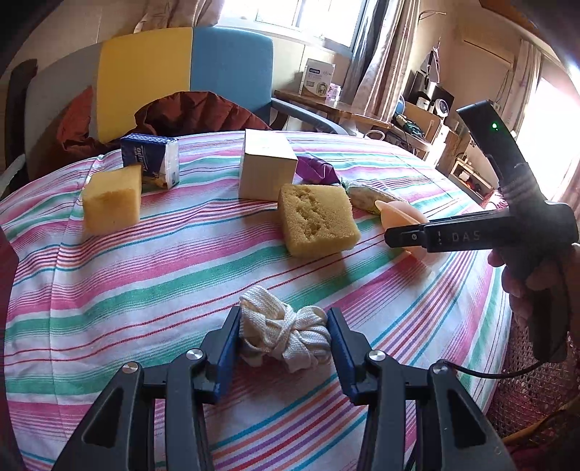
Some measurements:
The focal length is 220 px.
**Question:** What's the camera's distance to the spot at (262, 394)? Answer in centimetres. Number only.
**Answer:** 9.6

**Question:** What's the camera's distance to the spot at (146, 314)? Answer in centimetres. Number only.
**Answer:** 11.2

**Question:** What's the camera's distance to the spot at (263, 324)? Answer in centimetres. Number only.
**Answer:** 9.9

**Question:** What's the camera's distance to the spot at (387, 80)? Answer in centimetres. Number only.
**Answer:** 114.7

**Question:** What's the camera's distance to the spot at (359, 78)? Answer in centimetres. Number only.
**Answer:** 120.5

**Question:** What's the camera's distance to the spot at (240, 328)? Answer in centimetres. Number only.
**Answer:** 10.1

